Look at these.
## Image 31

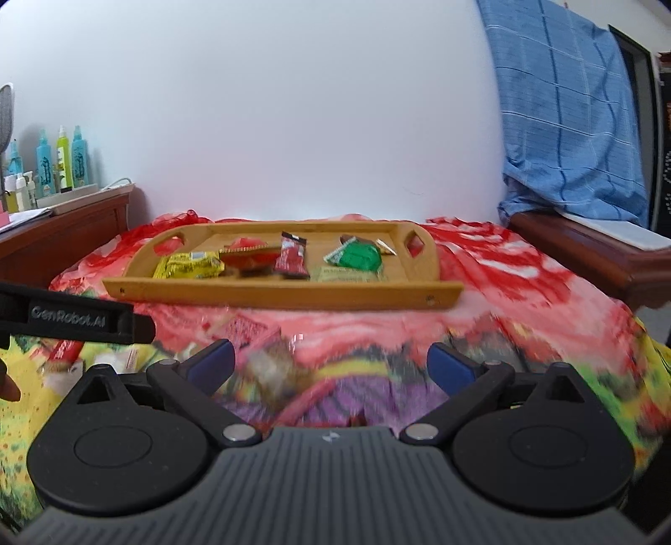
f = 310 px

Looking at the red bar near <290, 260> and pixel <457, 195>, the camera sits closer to the red bar near <290, 260>.
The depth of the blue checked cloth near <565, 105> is 52.3 cm.
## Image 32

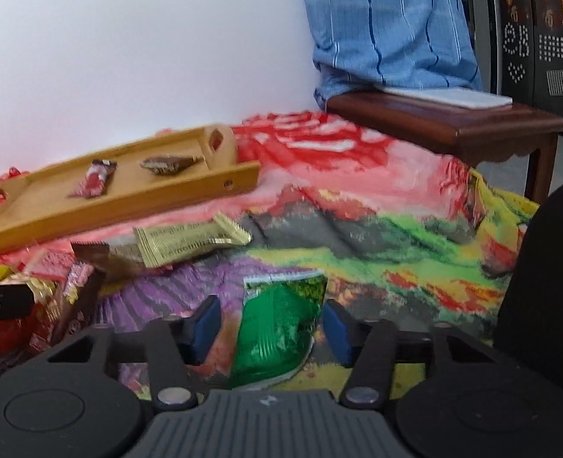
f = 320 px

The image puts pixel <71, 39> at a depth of 50.7 cm.
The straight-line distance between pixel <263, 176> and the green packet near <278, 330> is 20.8 cm.
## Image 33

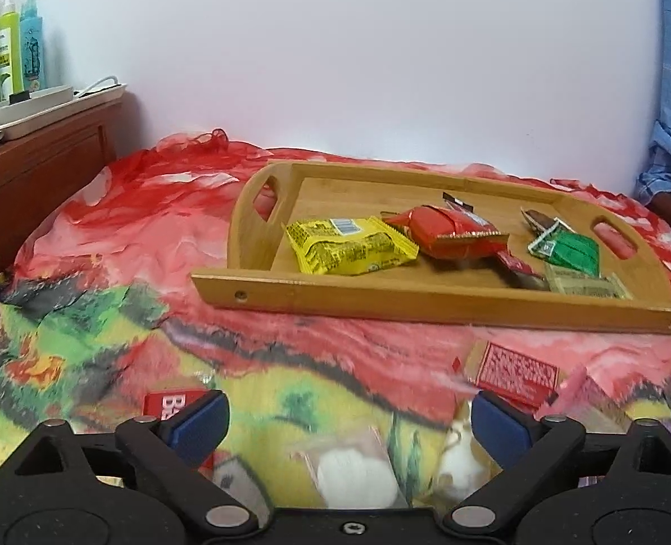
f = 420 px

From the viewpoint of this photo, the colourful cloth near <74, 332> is 23.7 cm away.
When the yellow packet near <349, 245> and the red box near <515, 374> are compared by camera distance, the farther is the yellow packet.
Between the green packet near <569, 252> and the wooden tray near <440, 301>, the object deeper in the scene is the green packet.
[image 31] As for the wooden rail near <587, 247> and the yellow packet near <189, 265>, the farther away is the wooden rail.
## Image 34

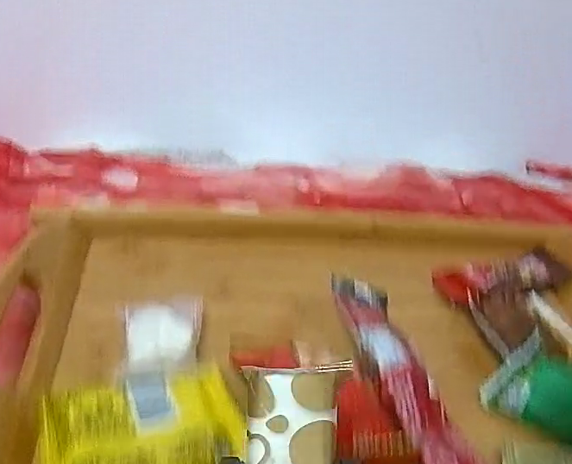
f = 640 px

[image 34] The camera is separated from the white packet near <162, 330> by 30.2 cm.
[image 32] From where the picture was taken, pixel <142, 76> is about 61.0 cm away.
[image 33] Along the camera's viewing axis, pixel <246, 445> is 18.1 cm out.
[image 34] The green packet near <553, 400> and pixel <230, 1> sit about 44.4 cm from each other.
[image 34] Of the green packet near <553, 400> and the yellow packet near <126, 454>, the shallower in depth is the yellow packet.
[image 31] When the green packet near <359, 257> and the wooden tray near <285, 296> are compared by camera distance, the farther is the green packet.
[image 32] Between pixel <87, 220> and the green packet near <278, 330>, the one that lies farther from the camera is pixel <87, 220>.
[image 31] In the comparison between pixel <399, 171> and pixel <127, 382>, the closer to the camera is pixel <127, 382>.
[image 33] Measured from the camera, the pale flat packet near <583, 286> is 26.9 cm away.
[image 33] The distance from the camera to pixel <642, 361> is 23.1 cm.
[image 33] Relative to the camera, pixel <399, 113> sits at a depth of 64.6 cm.
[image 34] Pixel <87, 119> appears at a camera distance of 60.3 cm.
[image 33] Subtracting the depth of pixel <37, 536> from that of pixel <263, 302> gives 21.0 cm.
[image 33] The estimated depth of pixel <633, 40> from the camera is 52.8 cm.
